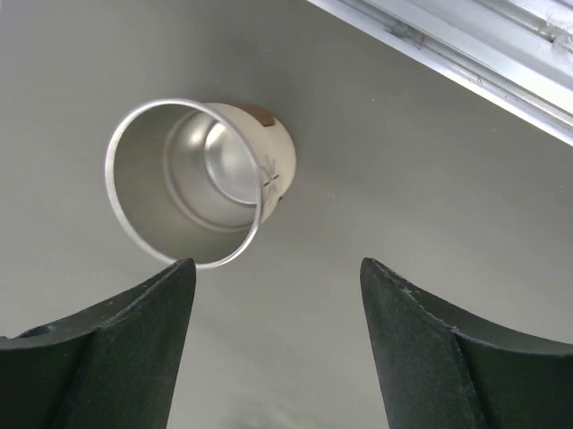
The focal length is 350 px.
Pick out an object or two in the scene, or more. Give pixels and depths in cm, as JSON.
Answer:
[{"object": "cream cup", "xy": [201, 183], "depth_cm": 22.8}]

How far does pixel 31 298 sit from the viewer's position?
13.13 inches

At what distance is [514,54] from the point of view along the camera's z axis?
0.174m

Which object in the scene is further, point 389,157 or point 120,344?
point 389,157

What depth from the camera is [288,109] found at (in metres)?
0.213

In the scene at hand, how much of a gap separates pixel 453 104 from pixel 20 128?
1.024ft

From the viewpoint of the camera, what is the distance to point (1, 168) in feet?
0.956

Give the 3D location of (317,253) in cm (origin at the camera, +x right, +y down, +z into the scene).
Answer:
(2.1, 2.4, 23.7)

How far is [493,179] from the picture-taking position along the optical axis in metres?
0.194

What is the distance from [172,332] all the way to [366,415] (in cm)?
21.5

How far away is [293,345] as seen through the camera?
0.875ft

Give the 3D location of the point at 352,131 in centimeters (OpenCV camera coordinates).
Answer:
(3.9, -5.1, 20.7)

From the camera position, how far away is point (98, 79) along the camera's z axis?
0.242 metres

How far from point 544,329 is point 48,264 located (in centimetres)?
38.6

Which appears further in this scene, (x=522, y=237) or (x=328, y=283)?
(x=328, y=283)

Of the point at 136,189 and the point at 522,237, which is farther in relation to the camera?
the point at 522,237

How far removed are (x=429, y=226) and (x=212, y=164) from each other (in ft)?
0.476

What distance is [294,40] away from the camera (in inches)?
7.88
